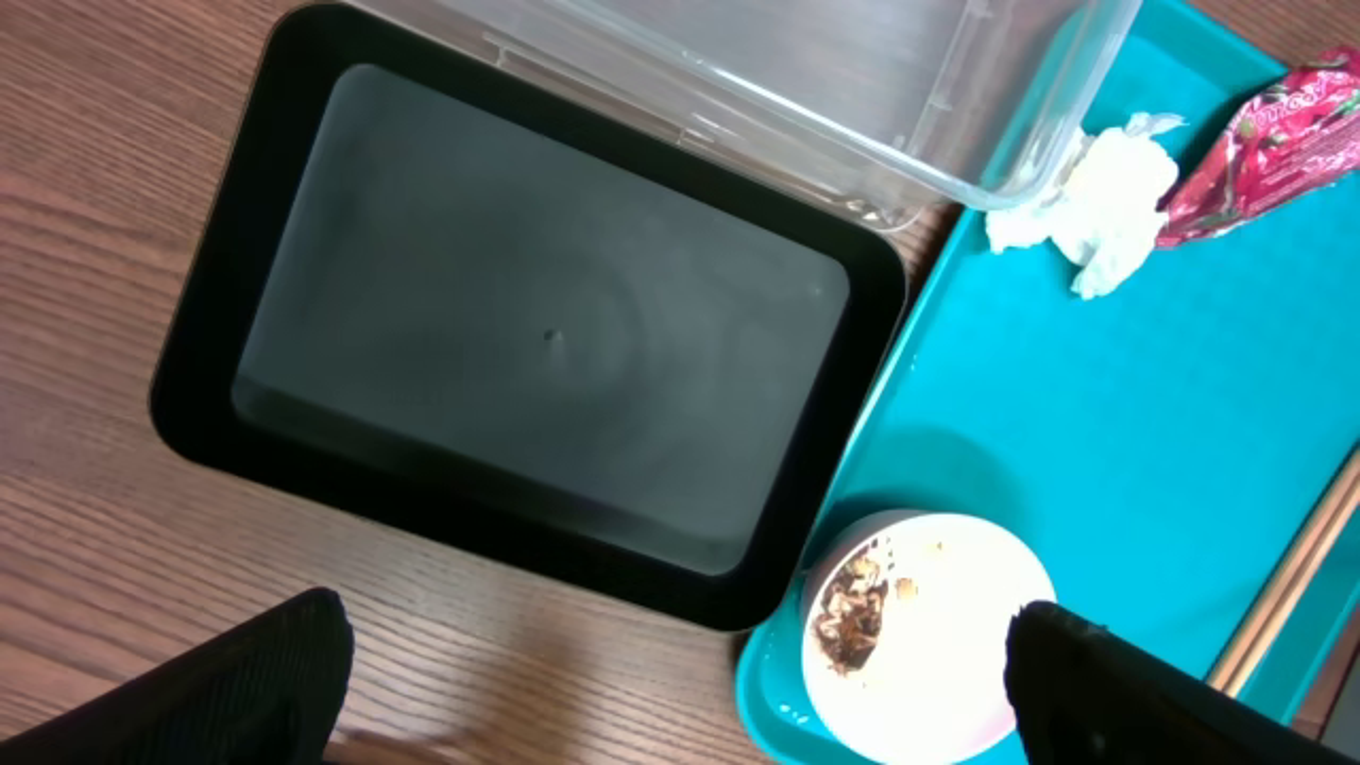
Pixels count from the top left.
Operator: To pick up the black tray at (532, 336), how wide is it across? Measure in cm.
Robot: 20
